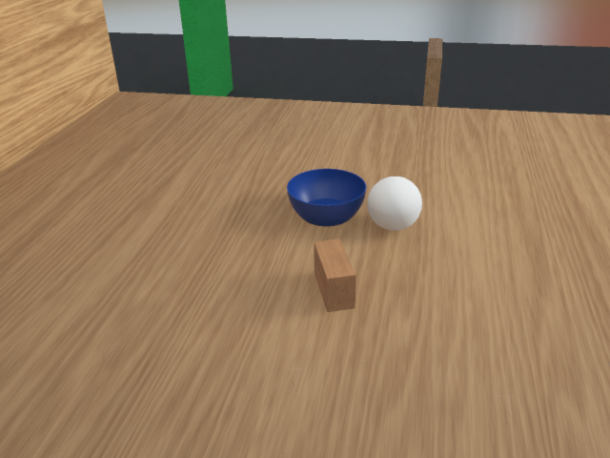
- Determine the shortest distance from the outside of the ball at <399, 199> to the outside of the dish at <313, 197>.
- 0.2 inches
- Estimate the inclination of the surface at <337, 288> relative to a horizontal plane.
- 90 deg
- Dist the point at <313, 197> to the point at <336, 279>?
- 7.9 inches
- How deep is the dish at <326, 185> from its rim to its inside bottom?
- 1.2 inches
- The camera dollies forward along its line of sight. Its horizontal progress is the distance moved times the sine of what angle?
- 58 deg
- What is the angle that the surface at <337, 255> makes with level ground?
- 0 deg
